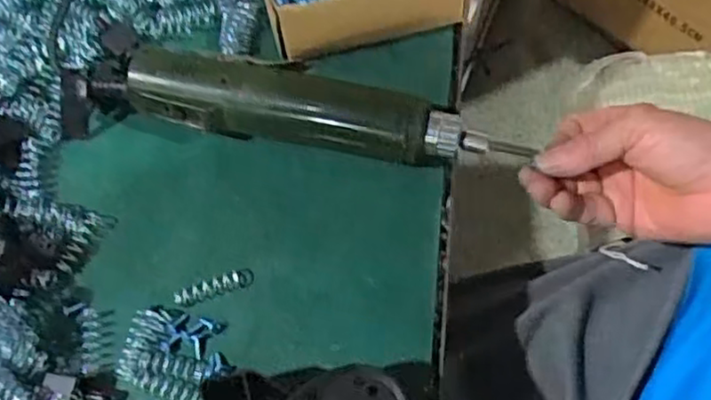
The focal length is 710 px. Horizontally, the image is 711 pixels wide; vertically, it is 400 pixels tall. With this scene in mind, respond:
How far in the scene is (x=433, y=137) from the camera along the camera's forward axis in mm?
412

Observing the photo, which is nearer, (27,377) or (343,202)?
(27,377)

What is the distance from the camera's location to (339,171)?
0.432m

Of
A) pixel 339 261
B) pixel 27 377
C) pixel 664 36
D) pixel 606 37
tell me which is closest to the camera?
pixel 27 377

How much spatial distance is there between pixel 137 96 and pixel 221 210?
8.4cm

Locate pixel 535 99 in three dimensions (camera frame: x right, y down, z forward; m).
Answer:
(0.303, -0.170, 1.202)

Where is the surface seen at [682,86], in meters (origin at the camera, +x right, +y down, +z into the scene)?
(0.283, -0.098, 0.619)

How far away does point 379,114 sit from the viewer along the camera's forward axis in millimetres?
414

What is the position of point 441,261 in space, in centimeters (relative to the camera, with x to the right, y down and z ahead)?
(5.0, 3.6, 41.3)

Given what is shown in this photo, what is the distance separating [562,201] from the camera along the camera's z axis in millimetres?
393

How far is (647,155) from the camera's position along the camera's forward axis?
0.379m

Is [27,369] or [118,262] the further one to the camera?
[118,262]

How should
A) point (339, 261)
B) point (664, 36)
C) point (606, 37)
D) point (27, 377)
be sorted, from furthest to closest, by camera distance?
point (606, 37) > point (664, 36) > point (339, 261) > point (27, 377)

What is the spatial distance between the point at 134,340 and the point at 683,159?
0.306m

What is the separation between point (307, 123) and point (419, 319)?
131mm

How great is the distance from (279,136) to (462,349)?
0.172 metres

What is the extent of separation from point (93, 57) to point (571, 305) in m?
0.341

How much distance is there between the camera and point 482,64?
3.922ft

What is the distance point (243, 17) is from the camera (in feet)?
1.539

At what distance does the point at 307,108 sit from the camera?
1.371ft

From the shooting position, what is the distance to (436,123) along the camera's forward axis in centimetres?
41.1

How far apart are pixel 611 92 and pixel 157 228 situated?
1.346 ft
